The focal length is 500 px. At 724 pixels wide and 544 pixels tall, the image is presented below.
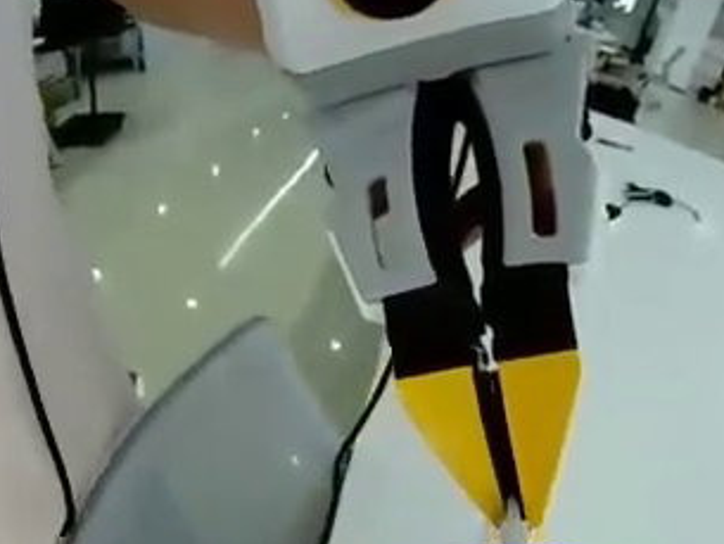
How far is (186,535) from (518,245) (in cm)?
29.6

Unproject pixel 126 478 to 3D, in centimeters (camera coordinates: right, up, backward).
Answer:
(-15.5, -12.0, -27.1)

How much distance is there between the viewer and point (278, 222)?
256.9 cm

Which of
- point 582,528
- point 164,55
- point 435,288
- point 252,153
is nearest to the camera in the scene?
point 435,288

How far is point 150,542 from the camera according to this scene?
267mm

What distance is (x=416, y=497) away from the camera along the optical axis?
1.364 ft

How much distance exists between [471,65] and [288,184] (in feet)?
9.31

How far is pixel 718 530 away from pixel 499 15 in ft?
1.77

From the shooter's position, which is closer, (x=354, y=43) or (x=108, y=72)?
(x=354, y=43)

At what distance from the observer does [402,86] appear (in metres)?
0.13

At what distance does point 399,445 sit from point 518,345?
37.0 centimetres

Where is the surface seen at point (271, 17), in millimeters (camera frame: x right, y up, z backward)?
(-25, 59, -108)

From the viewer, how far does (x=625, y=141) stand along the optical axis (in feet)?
4.34

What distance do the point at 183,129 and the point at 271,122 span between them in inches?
25.74

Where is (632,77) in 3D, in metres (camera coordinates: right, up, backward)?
(3.182, 2.529, -5.235)

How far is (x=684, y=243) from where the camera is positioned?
2.827ft

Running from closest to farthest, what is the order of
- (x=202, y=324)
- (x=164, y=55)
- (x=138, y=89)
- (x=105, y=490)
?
(x=105, y=490) < (x=202, y=324) < (x=138, y=89) < (x=164, y=55)

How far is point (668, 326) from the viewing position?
0.64 meters

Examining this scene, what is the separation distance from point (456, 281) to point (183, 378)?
25.5 centimetres

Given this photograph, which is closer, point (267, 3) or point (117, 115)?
point (267, 3)

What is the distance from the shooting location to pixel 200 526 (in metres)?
0.30

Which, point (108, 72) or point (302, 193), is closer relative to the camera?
point (302, 193)

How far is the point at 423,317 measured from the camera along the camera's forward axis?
0.431ft
